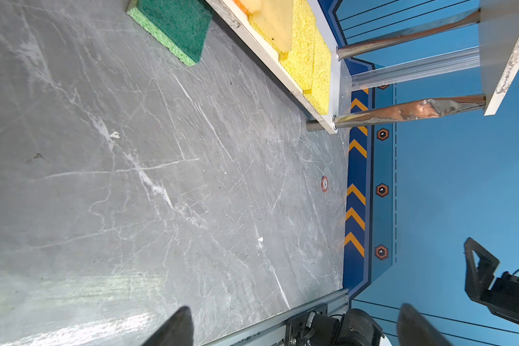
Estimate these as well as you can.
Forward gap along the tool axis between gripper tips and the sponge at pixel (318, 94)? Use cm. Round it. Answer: 38 cm
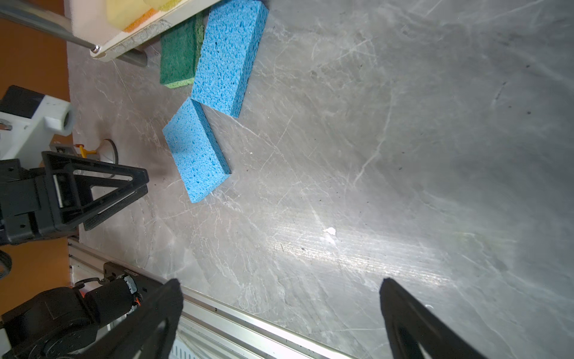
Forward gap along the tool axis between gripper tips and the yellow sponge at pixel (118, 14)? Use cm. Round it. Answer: 21 cm
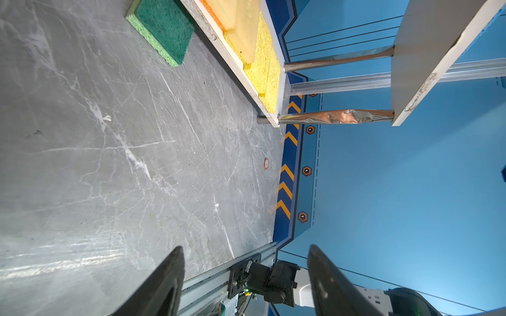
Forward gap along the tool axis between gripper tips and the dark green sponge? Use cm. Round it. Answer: 20 cm
